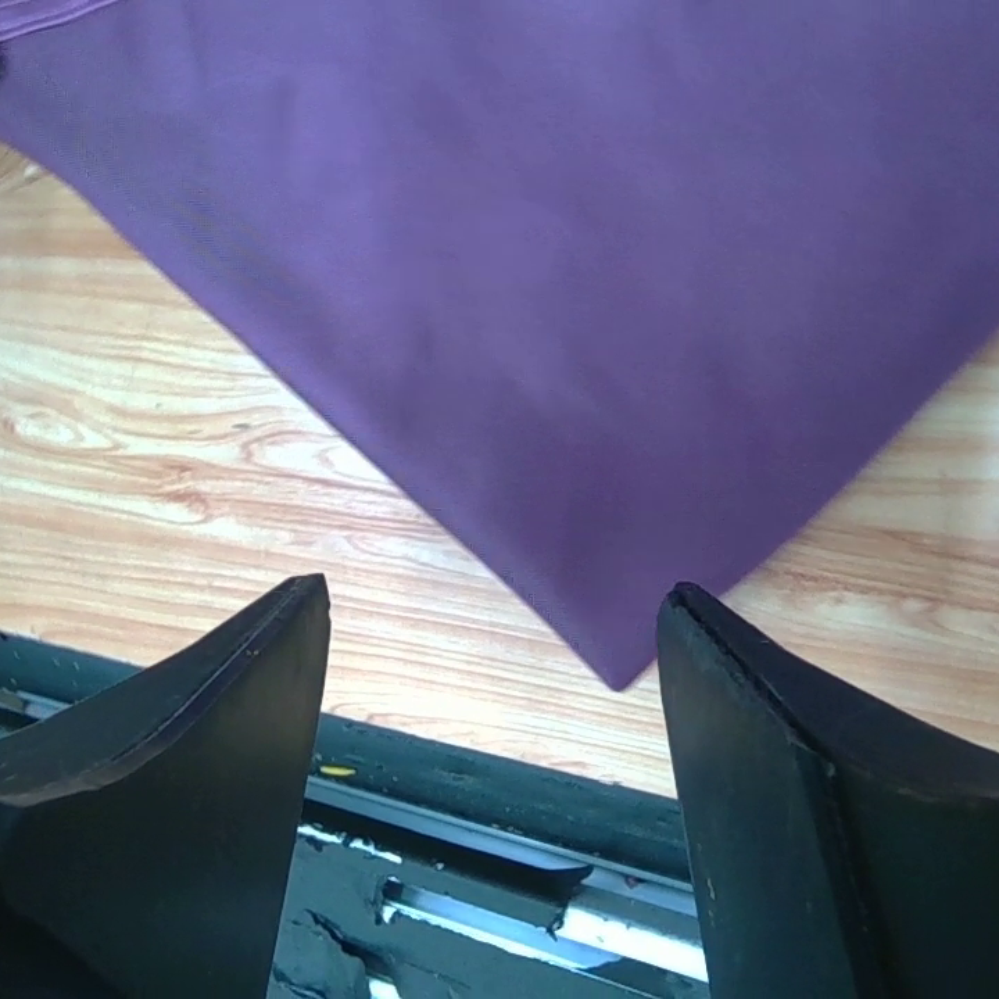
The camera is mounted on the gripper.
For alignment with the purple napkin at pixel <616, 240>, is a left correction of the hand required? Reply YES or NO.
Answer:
NO
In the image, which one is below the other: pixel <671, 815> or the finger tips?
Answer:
pixel <671, 815>
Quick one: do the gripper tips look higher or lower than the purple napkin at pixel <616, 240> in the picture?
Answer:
lower
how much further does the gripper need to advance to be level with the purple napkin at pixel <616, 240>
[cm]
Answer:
6.9 cm
